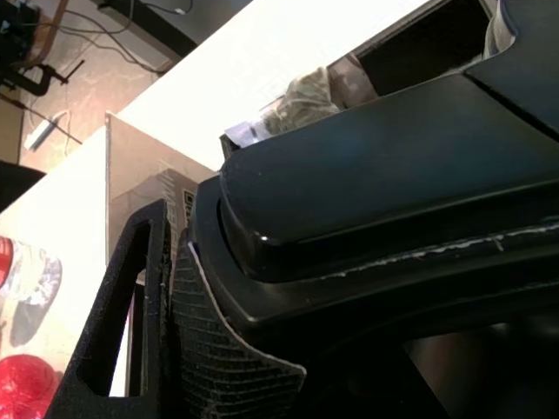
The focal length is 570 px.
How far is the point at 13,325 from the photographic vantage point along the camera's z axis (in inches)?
24.67

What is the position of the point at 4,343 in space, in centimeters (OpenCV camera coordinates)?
(-32.9, 16.1, 62.4)

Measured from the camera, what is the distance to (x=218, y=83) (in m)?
0.53

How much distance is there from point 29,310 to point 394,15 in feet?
1.59

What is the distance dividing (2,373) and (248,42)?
0.38m

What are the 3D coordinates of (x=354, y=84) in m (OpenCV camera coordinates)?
(0.039, -0.067, 0.326)

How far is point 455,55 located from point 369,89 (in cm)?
4.5

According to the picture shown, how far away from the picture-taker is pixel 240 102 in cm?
50.1

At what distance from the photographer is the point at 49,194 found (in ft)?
2.23

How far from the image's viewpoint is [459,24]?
11.93 inches

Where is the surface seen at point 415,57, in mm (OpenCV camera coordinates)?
(69, -78, 318)

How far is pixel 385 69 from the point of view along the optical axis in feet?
1.06

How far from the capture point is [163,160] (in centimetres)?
35.4

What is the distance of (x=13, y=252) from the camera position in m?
0.56

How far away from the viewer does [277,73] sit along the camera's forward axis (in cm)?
48.3
